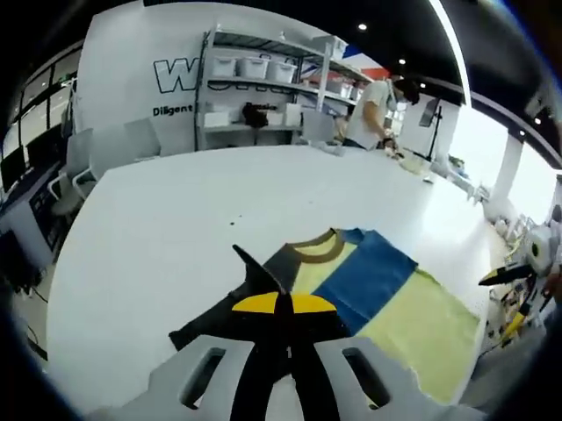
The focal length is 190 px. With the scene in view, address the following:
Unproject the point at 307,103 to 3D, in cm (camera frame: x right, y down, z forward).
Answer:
(37.4, -176.9, 272.9)

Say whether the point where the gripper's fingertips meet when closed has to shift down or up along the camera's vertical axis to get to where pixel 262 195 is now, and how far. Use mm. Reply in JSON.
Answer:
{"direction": "up", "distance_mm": 92}

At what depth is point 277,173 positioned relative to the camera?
0.660 metres

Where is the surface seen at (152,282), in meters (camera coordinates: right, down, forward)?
(-0.214, 0.117, 0.228)

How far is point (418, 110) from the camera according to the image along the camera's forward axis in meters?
3.440

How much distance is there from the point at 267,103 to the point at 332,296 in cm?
279.1

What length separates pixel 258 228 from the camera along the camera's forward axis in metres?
0.389

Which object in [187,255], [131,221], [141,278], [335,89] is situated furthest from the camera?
[335,89]

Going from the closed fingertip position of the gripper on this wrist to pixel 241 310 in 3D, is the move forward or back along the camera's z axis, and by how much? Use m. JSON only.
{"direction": "back", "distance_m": 0.045}

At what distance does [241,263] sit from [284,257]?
76 mm

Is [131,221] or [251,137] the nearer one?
[131,221]

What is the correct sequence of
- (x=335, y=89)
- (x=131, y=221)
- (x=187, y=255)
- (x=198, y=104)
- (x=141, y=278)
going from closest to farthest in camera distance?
(x=141, y=278), (x=187, y=255), (x=131, y=221), (x=198, y=104), (x=335, y=89)

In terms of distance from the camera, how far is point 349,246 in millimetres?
368

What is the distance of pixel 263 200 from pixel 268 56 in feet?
8.743

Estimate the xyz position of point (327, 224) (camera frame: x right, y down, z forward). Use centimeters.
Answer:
(10.1, 3.3, 43.4)

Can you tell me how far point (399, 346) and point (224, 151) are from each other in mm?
934

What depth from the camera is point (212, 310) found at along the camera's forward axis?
0.711ft

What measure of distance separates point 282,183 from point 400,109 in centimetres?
490.0

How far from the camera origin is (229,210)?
0.427 meters

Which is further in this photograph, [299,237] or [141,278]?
[299,237]

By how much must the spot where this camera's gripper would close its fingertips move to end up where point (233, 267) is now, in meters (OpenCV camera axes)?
(-0.084, 0.045, 0.167)

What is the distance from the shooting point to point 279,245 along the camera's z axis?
0.354 m

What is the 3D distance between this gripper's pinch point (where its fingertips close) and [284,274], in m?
0.175

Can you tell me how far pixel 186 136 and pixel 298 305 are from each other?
251.5 centimetres

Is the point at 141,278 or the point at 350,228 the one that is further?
the point at 350,228

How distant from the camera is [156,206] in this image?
39.7 centimetres

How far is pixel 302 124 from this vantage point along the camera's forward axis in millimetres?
2245
